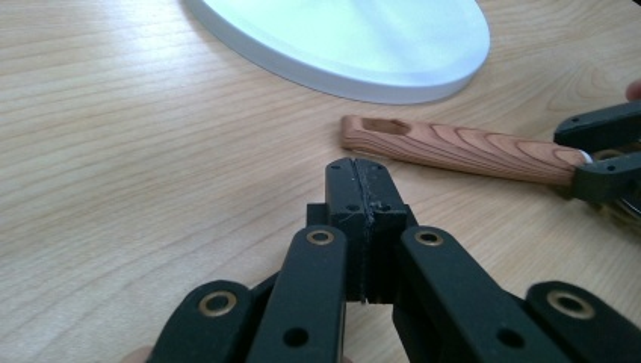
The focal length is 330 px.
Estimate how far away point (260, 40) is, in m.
0.150
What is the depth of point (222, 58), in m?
0.155
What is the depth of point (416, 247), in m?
0.069
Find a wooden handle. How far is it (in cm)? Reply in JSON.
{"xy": [461, 148], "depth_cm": 14.0}
